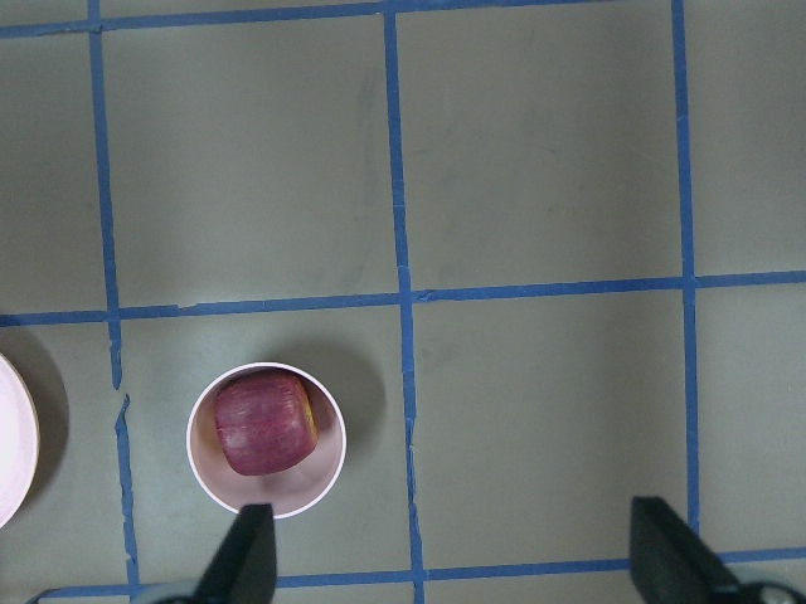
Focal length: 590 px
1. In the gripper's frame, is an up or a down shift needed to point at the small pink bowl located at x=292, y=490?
It's down in the gripper's frame.
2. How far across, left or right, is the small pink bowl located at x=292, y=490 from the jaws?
About 10.5 centimeters left.
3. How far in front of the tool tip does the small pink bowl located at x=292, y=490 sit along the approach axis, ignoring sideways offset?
It's 29.5 centimeters.
